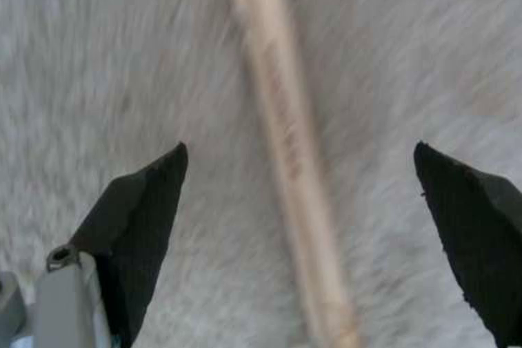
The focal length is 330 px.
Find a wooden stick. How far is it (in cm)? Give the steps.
Position in the image: (284, 137)
Opposite edges: (270, 153), (316, 143)
Size in pixels = sqrt((316 - 270)**2 + (153 - 143)**2) = 47 px
True size ~ 1.8 cm
Distance from the camera = focal length * true size / size in pixels = 330 * 1.8 / 47 = 12.6 cm
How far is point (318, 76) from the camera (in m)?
0.127
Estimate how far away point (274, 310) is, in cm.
14.5
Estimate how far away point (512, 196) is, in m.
0.093
